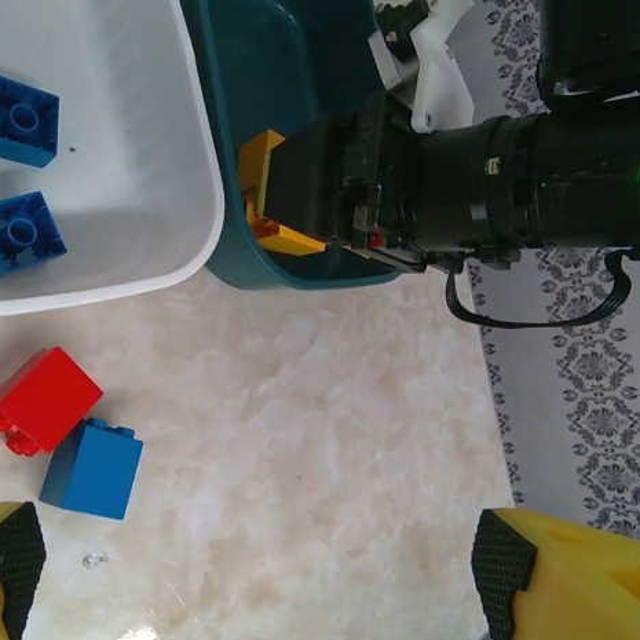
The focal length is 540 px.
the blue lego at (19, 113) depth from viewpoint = 25.9 centimeters
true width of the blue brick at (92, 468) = 4.2 centimeters
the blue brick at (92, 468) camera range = 25.1 centimeters
